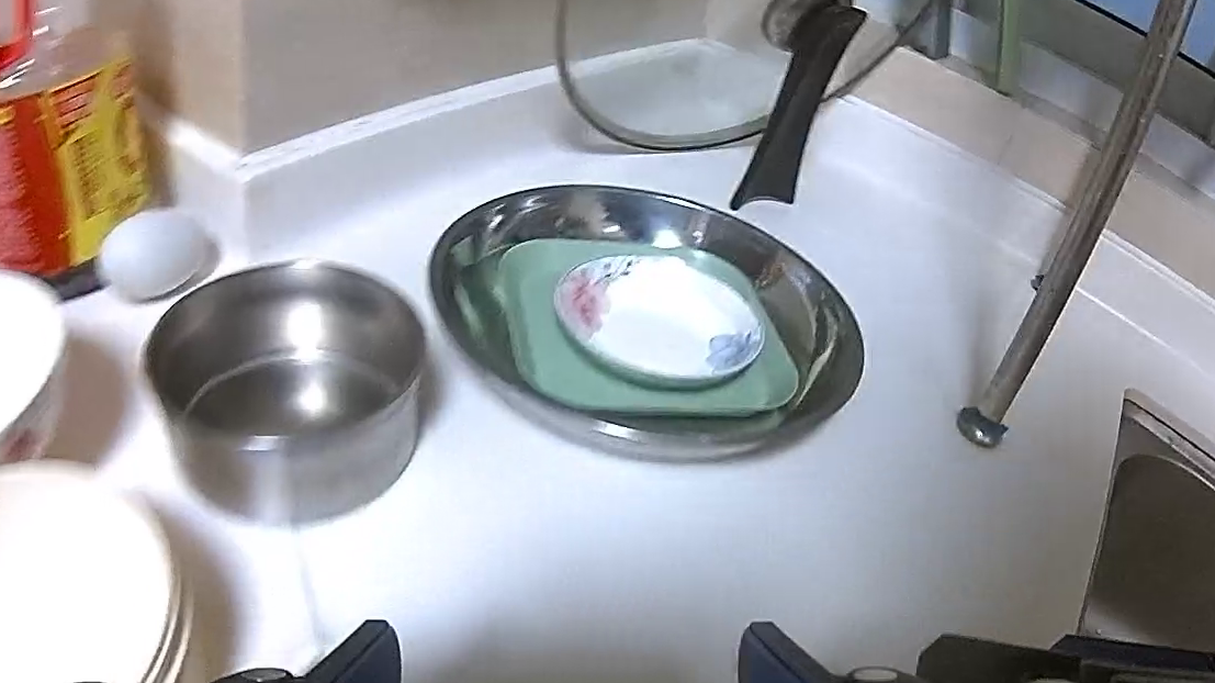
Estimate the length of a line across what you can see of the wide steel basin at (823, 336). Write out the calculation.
Real size ≈ 20.5 cm
Opposite edges: (429, 278), (862, 373)
Apparent size = √((862 - 429)² + (373 - 278)²) = 443 px
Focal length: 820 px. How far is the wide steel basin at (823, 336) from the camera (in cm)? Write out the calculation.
Depth = focal length · real size / apparent size = 820 · 20.5 / 443 = 37.9 cm
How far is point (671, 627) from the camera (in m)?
0.290
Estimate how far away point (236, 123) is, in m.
0.372
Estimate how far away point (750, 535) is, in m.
0.329
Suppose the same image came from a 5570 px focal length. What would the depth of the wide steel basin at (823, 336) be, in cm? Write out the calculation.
Depth = focal length · real size / apparent size = 5570 · 20.5 / 443 = 257.8 cm
